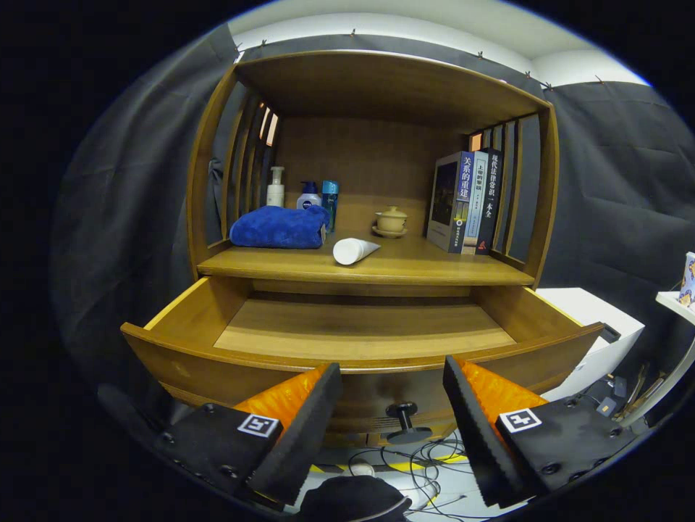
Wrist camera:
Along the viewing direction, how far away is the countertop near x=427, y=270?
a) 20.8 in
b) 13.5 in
b
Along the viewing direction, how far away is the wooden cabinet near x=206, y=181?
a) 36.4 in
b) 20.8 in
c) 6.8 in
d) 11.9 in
d
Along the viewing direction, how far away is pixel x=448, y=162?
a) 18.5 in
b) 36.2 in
a
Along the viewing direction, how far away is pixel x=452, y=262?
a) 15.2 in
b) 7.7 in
a
